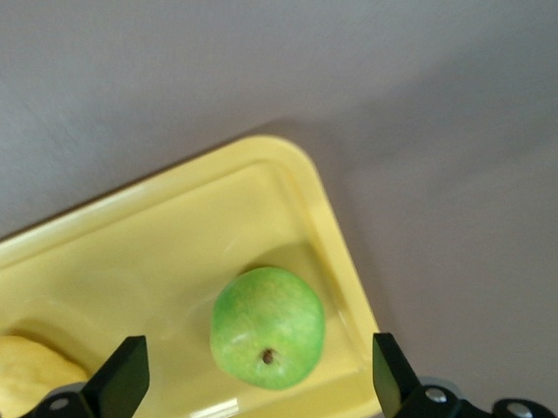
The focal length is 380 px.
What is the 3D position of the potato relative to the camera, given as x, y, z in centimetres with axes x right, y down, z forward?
-20.4, 12.7, 28.5
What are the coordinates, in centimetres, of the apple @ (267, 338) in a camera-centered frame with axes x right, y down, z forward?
-1.2, 8.7, 24.3
